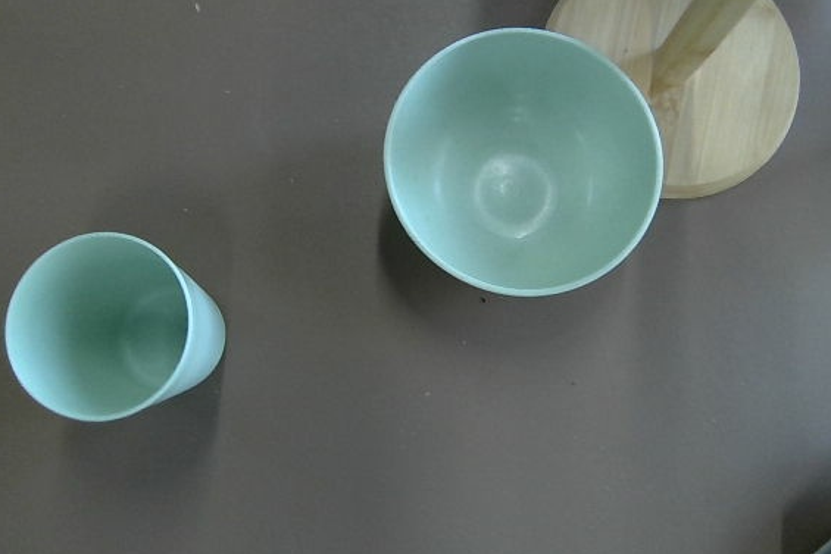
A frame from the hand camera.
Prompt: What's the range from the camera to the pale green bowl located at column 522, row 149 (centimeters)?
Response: 38.0 cm

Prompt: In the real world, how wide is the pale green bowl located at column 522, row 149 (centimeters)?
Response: 13.4 cm

